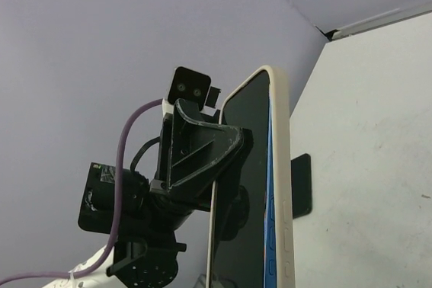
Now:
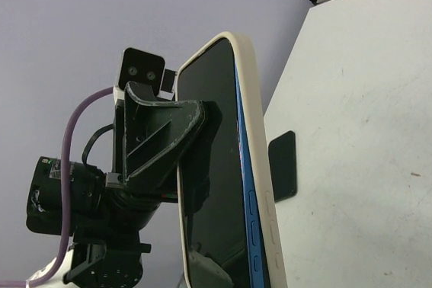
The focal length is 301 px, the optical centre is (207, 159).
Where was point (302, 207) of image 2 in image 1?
[317, 224]
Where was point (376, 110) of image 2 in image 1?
[389, 137]
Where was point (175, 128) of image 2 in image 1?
moved
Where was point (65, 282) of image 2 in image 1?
[108, 275]
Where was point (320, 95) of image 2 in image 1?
[335, 122]
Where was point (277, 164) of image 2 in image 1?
[293, 184]
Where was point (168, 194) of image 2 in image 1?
moved
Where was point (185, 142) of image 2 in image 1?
moved
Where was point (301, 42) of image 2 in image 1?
[317, 73]
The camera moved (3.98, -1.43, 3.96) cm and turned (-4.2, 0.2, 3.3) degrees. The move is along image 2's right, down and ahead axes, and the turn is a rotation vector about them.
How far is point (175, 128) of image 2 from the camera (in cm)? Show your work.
Same point in image 1: it moved, so can't triangulate
Estimated depth: about 16.7 cm
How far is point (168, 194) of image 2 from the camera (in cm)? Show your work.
Same point in image 1: it moved, so can't triangulate
Estimated depth: about 21.9 cm
